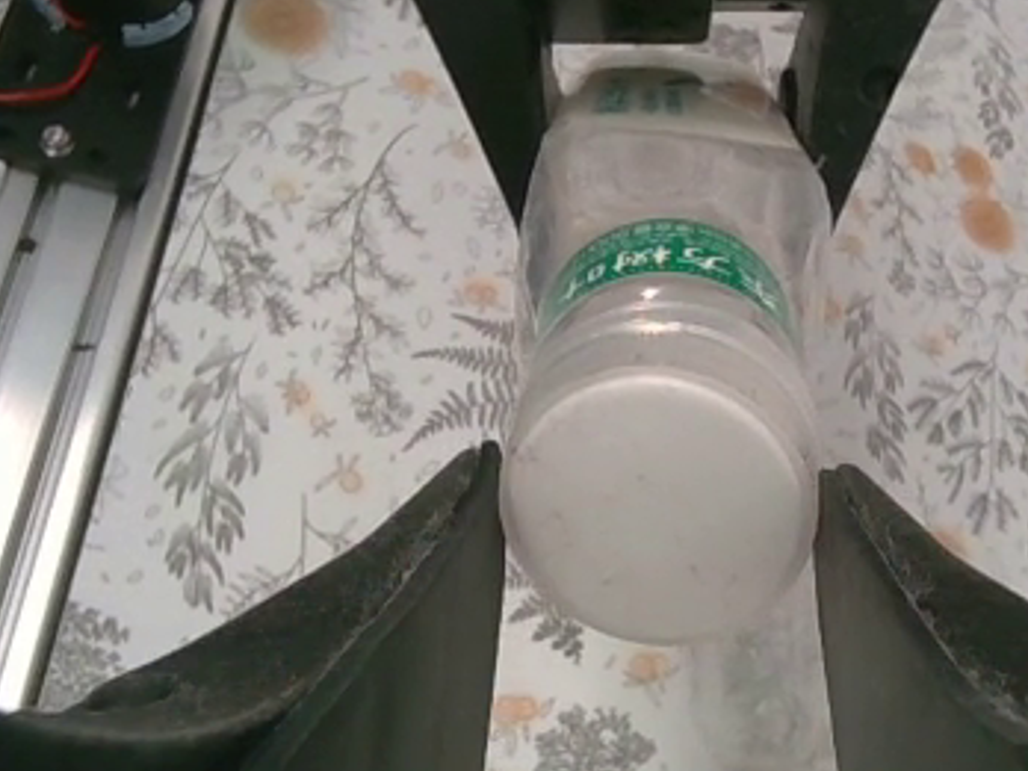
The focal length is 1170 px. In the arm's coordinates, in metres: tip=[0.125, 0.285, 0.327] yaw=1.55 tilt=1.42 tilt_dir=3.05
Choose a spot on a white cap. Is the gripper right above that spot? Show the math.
White cap: pixel (660, 453)
Where the gripper would land: (662, 487)
Offset right in the picture ≈ -0.006 m
Offset up in the picture ≈ -0.001 m
Picture right, in the arm's axes = (cos(yaw), sin(yaw)) = (cos(1.55), sin(1.55)) = (0.021, 1.000)
Picture up, in the arm's axes = (-sin(yaw), cos(yaw)) = (-1.000, 0.021)
Move = offset right * picture right + offset up * picture up = -0.006 * (0.021, 1.000) + (-0.001) * (-1.000, 0.021) = (0.001, -0.006) m
New position = tip + move = (0.125, 0.285) + (0.001, -0.006) = (0.126, 0.279) m
Distance to move = sqrt(0.001^2 + (-0.006)^2) = 0.006 m
Lined up (within 0.02 m)? 0.006 < 0.02, so yes
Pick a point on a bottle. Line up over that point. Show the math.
Bottle: pixel (674, 231)
Where the gripper would land: (662, 487)
Offset right in the picture ≈ 0.003 m
Offset up in the picture ≈ 0.044 m
Picture right, in the arm's axes = (cos(yaw), sin(yaw)) = (cos(1.55), sin(1.55)) = (0.021, 1.000)
Picture up, in the arm's axes = (-sin(yaw), cos(yaw)) = (-1.000, 0.021)
Move = offset right * picture right + offset up * picture up = 0.003 * (0.021, 1.000) + 0.044 * (-1.000, 0.021) = (-0.044, 0.004) m
New position = tip + move = (0.125, 0.285) + (-0.044, 0.004) = (0.081, 0.289) m
Distance to move = sqrt((-0.044)^2 + 0.004^2) = 0.044 m
Already lined up (within 0.02 m)? 0.044 >= 0.02, so no
